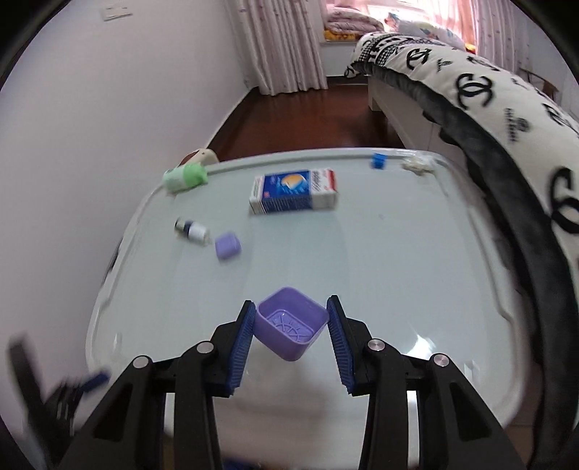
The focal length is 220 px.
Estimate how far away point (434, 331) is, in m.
0.185
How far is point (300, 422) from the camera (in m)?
0.164
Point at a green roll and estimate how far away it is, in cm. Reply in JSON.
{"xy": [184, 177], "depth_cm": 35.8}
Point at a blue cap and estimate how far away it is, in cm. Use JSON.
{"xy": [378, 161], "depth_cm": 31.7}
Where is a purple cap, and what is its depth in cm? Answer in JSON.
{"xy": [228, 246], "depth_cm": 28.0}
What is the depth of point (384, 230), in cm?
26.4
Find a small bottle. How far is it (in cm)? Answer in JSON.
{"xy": [191, 229], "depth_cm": 30.2}
